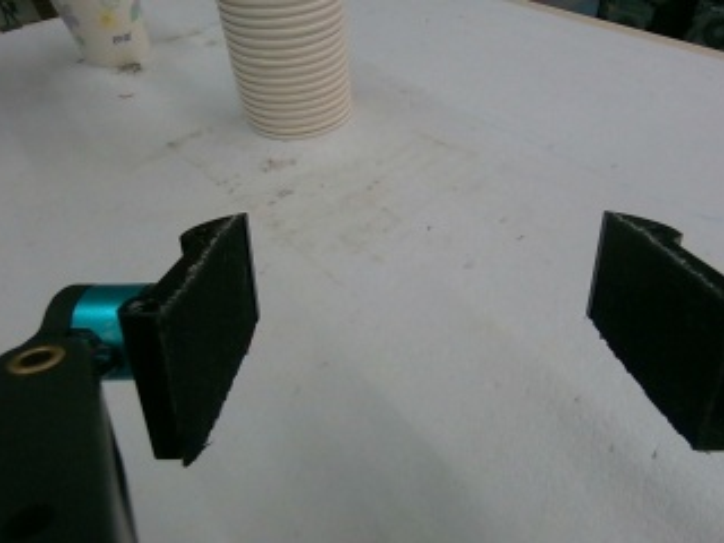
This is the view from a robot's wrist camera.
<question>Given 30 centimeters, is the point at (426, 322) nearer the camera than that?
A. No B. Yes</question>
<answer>B</answer>
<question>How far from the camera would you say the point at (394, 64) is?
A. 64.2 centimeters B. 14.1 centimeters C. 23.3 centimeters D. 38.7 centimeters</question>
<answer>D</answer>
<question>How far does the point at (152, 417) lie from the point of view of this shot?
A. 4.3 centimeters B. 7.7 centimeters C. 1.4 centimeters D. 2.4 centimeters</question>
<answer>B</answer>
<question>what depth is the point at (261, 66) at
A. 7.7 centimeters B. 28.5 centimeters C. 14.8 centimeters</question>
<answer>B</answer>
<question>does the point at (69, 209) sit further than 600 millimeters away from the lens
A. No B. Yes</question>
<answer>A</answer>
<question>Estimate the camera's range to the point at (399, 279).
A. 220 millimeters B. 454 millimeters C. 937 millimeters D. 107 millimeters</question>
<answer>A</answer>
